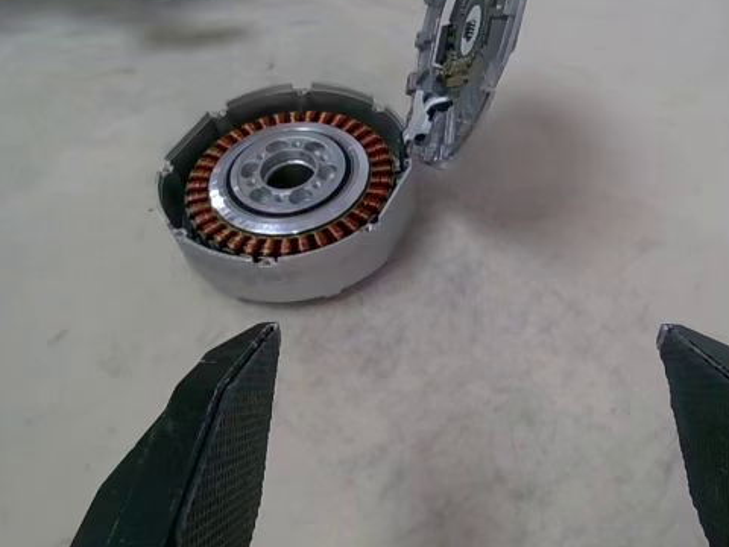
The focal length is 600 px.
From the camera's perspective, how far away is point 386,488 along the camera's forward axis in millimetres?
168

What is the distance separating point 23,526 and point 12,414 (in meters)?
0.038

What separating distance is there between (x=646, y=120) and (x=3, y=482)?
26.8cm

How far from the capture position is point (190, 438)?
0.244 ft

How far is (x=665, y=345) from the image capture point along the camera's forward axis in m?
0.102

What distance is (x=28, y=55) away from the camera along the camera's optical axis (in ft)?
1.068

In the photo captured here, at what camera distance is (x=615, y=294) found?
199mm

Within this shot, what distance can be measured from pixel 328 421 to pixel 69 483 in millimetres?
75

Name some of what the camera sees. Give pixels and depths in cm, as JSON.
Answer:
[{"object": "lid", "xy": [473, 22], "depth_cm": 18.2}]

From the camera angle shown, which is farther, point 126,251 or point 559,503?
point 126,251

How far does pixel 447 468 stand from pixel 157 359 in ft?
0.328

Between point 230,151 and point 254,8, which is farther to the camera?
point 254,8

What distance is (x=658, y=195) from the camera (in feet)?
0.735

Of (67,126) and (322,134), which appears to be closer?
(322,134)

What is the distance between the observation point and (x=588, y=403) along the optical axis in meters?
0.177

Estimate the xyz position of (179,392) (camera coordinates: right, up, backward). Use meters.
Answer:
(-0.025, -0.016, -0.082)

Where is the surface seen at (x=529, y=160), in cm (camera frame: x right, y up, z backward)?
(6.8, 4.7, -24.3)

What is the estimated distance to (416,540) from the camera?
6.26 inches
